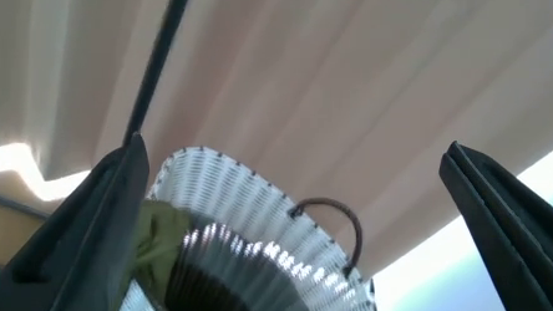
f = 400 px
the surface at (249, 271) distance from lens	84.3 centimetres
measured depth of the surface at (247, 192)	79.1 centimetres
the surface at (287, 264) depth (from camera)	79.0 centimetres
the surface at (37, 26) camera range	78.1 centimetres
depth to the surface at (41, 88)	88.7 centimetres
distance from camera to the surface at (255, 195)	78.8 centimetres
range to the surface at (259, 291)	82.9 centimetres
